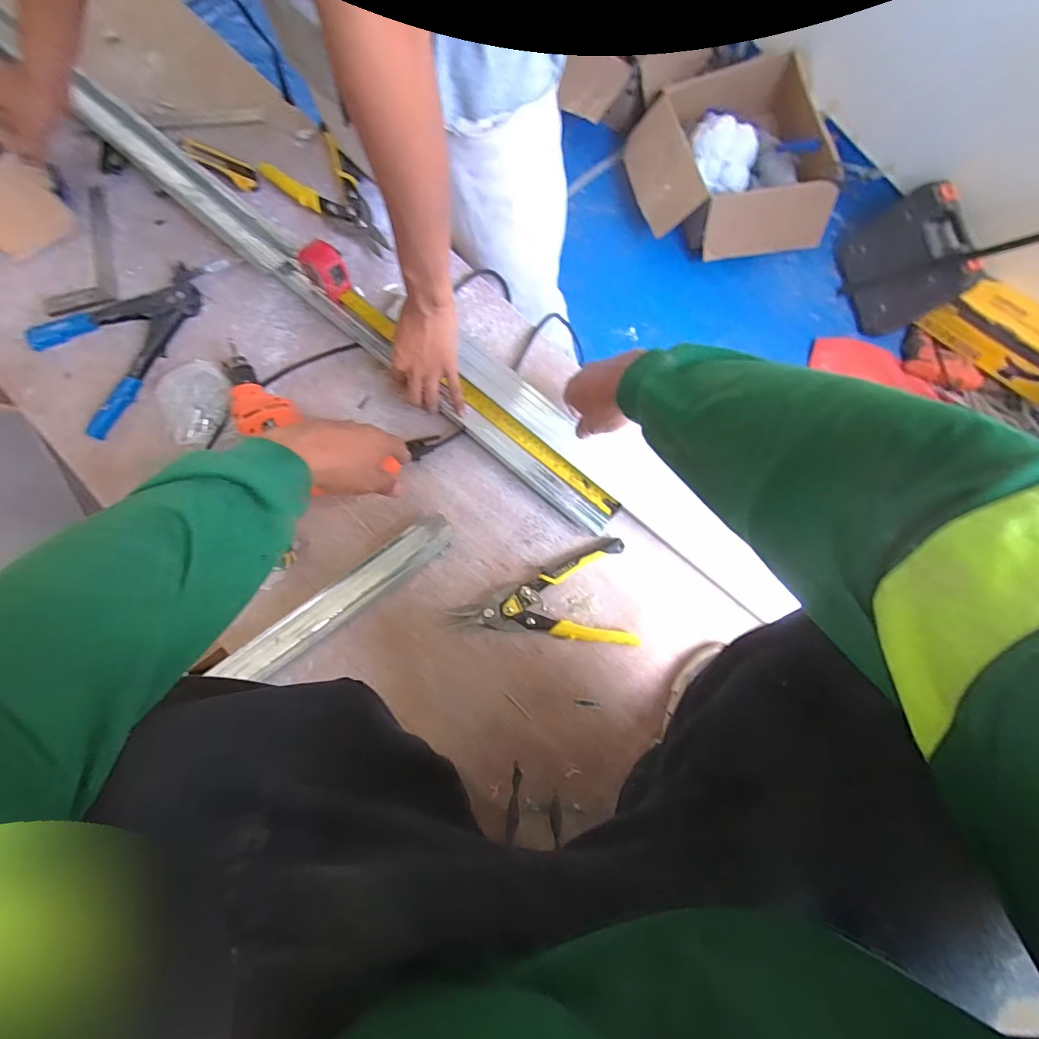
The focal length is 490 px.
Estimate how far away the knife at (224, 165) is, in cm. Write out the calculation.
Edges: (183, 139), (258, 188)
Physical size across the line of sight ≈ 13.2 cm
Size in the image = sqrt((258 - 183)^2 + (188 - 139)^2) = 90 px
Distance from the camera = focal length * physical size / size in the image = 490 * 13.2 / 90 = 71.9 cm
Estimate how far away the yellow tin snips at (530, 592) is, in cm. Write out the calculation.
Edges: (450, 615), (639, 643)
Physical size across the line of sight ≈ 24.8 cm
Size in the image = sqrt((639 - 450)^2 + (643 - 615)^2) = 191 px
Distance from the camera = focal length * physical size / size in the image = 490 * 24.8 / 191 = 63.6 cm
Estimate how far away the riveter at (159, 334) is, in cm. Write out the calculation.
Edges: (225, 261), (89, 436)
Physical size across the line of sight ≈ 31.7 cm
Size in the image = sqrt((225 - 89)^2 + (436 - 261)^2) = 222 px
Distance from the camera = focal length * physical size / size in the image = 490 * 31.7 / 222 = 70.0 cm
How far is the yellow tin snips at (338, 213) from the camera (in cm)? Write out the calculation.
Edges: (265, 163), (388, 254)
Physical size across the line of sight ≈ 22.2 cm
Size in the image = sqrt((388 - 265)^2 + (254 - 163)^2) = 153 px
Distance from the camera = focal length * physical size / size in the image = 490 * 22.2 / 153 = 71.1 cm
